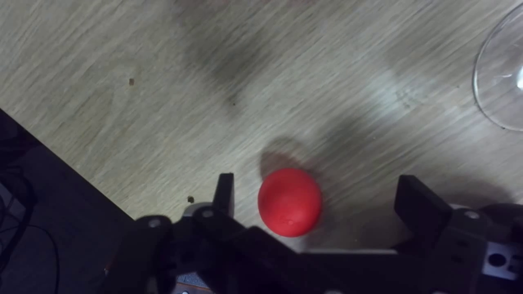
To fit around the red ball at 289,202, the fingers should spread 3.8 cm.
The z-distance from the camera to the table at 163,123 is 19.4 cm.
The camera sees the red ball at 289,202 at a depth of 16.8 cm.
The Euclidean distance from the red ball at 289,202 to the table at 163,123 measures 9.6 cm.
